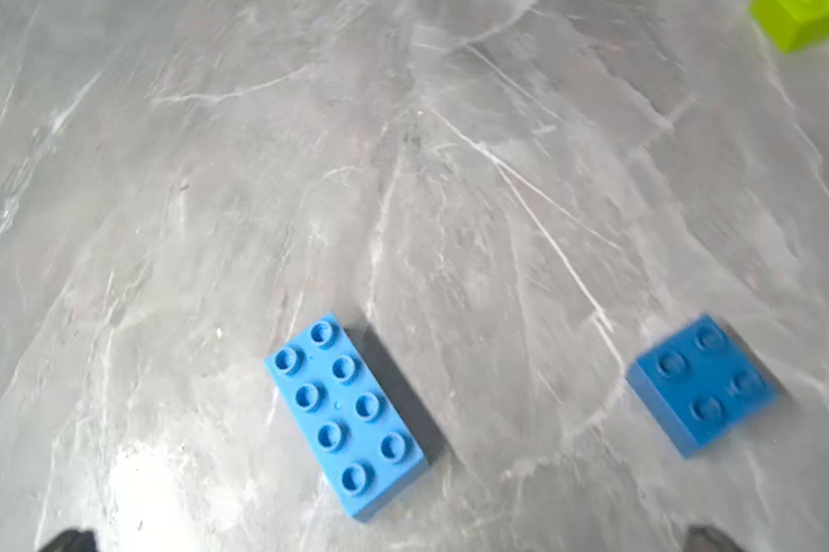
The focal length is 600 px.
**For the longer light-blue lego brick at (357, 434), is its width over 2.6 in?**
No.

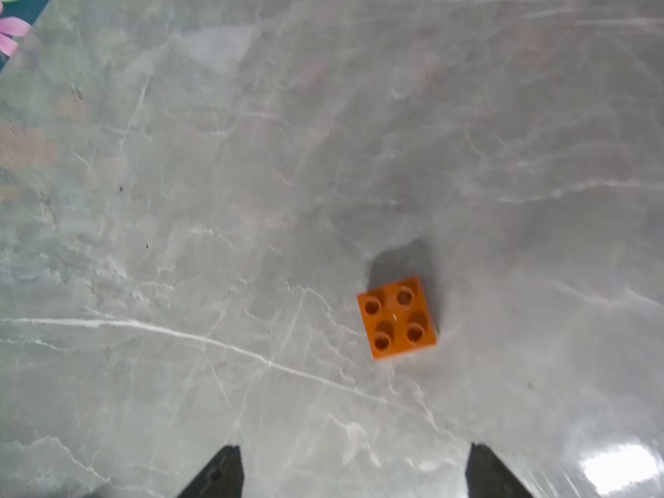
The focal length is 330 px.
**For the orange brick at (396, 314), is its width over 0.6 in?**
Yes.

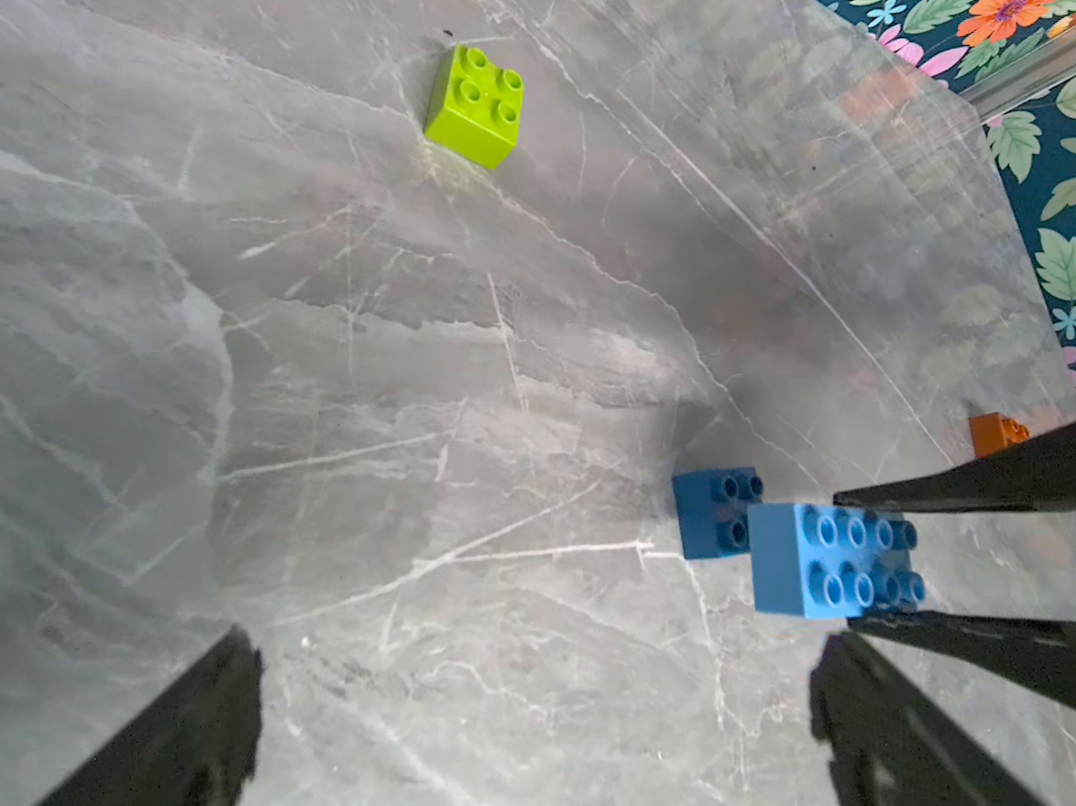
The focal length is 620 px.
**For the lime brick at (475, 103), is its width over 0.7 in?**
Yes.

